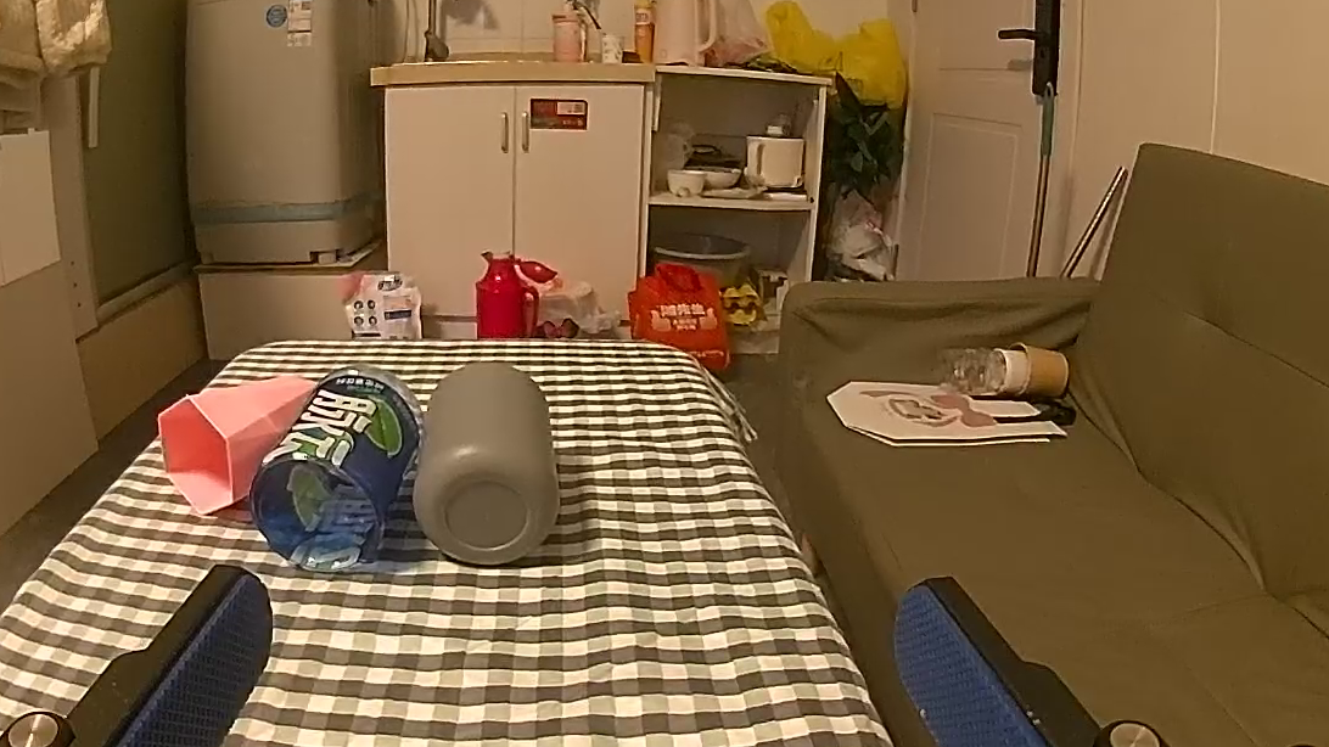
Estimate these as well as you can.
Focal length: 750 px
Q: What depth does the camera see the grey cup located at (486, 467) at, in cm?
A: ~33.6 cm
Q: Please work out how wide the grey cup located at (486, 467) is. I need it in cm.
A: ~6.5 cm
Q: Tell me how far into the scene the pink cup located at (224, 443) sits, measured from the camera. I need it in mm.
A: ~383 mm
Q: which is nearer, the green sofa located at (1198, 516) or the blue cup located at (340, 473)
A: the blue cup
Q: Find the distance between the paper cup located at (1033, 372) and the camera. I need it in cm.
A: ~103.8 cm
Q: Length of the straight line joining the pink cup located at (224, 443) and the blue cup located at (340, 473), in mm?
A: ~113 mm
